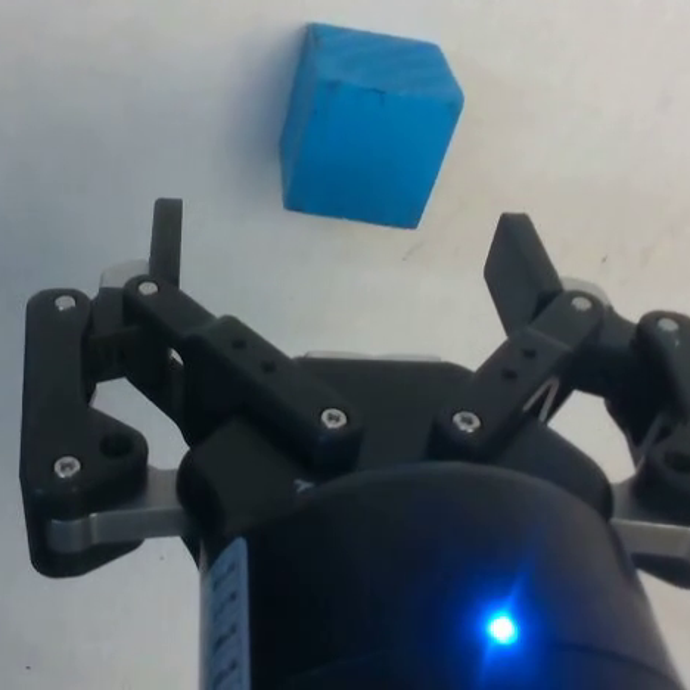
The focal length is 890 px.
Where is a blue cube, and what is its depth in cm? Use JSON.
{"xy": [378, 99], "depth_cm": 29.1}
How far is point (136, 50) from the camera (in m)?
0.333
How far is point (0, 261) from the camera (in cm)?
39.2
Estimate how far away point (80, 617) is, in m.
0.556
